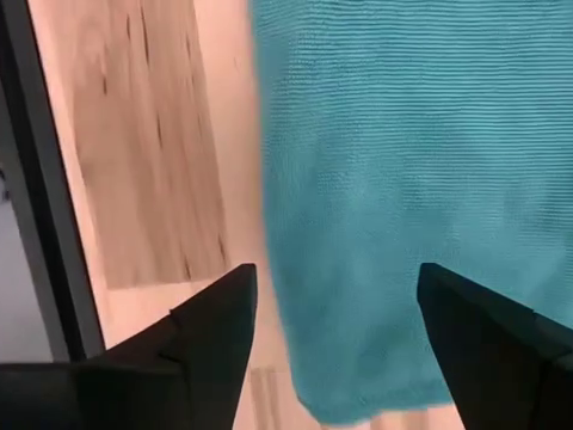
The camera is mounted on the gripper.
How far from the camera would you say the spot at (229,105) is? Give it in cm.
approx. 12.7 cm
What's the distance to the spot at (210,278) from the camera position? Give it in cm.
approx. 13.9 cm
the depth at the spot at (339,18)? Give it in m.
approx. 0.120 m
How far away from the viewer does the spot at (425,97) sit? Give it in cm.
approx. 12.5 cm
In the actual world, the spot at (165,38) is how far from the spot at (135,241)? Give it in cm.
approx. 6.7 cm
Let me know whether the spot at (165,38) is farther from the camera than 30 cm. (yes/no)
no
